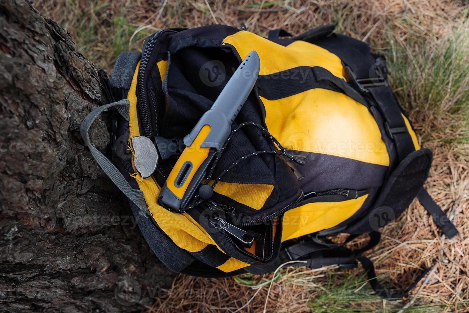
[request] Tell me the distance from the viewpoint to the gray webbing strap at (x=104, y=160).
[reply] 45.6 cm.
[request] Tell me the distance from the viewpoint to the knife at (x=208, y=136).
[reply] 47.9 cm.
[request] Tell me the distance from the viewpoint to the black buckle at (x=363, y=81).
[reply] 65.5 cm.
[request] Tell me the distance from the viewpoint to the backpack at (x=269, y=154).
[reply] 50.4 cm.
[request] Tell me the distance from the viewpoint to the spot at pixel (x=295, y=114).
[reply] 54.9 cm.
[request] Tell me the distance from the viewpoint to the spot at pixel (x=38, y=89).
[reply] 39.1 cm.
